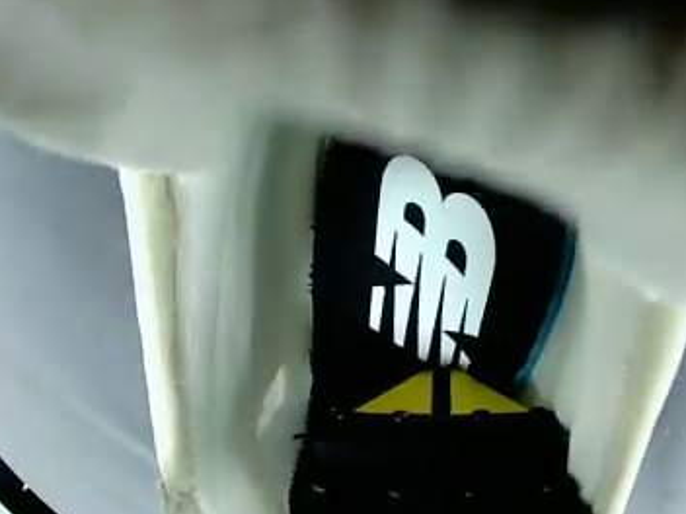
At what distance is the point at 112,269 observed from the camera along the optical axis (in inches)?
6.42

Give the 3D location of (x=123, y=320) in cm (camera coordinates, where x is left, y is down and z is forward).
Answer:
(10.4, 3.1, 17.1)

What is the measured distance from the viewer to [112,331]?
0.18 meters

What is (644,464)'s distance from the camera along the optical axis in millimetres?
132

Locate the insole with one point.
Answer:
[429, 256]

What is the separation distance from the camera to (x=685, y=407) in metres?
0.12

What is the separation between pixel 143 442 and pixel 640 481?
26.6 cm

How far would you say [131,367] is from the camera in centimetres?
18.2

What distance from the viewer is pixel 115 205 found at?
151 millimetres

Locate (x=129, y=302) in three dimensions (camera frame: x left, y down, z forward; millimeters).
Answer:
(97, 22, 166)

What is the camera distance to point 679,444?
0.12 metres

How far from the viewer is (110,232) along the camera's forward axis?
156 millimetres
